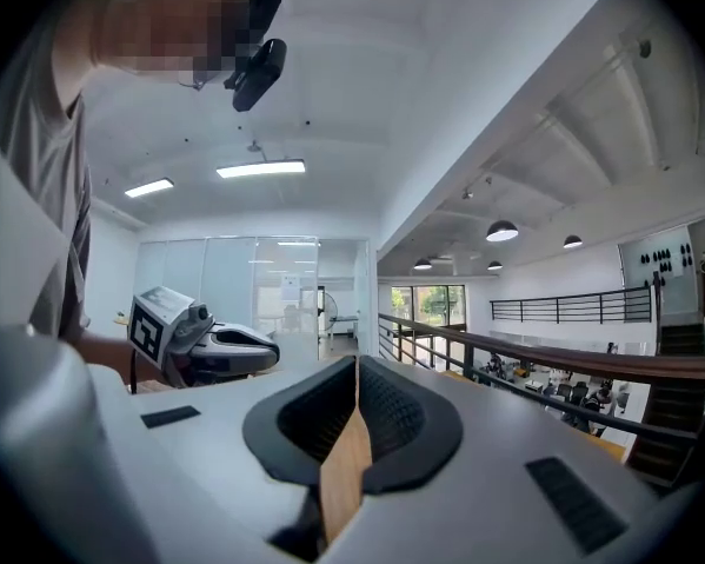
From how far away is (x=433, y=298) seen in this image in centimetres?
584.6

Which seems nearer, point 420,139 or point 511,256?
point 420,139

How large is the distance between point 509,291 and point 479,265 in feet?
5.380

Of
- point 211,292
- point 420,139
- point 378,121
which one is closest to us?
point 420,139

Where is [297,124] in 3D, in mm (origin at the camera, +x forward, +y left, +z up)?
(1943, 811, 2214)

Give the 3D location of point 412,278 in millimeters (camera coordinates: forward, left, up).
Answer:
(5713, -1992, 109)

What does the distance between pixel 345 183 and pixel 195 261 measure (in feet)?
10.608

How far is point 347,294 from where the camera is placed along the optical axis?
4.936 meters

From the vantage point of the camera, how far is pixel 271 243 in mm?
2954

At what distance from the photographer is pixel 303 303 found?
2906 mm

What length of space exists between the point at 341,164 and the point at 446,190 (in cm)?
214.3

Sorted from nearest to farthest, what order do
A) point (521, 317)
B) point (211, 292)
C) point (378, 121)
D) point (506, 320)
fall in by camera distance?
point (378, 121), point (211, 292), point (521, 317), point (506, 320)

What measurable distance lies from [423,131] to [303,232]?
2356mm

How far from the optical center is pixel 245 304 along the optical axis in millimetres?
2780

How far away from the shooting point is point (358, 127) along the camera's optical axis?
2.033 m

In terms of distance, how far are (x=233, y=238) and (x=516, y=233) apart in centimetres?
468.7

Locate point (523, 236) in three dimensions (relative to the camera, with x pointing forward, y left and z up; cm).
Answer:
(420.9, -545.8, 141.2)

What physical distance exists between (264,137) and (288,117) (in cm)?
52.9

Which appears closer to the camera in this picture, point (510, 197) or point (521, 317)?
point (510, 197)

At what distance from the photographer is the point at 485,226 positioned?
14.167 feet

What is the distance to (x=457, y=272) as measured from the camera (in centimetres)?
510.1

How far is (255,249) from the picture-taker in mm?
2912

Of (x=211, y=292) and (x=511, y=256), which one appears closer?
(x=211, y=292)
